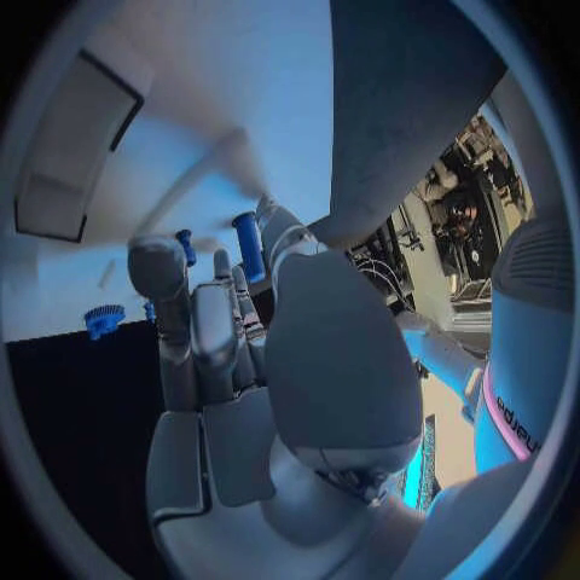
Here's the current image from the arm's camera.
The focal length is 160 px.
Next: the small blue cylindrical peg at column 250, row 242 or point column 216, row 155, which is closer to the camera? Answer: In the depth comparison of the small blue cylindrical peg at column 250, row 242 and point column 216, row 155, the closer one is point column 216, row 155.
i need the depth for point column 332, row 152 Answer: The picture puts point column 332, row 152 at a depth of 11.2 centimetres.
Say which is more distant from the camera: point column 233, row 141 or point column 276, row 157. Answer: For point column 233, row 141 versus point column 276, row 157, the deeper object is point column 276, row 157.
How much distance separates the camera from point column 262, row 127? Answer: The depth of point column 262, row 127 is 7.0 centimetres.
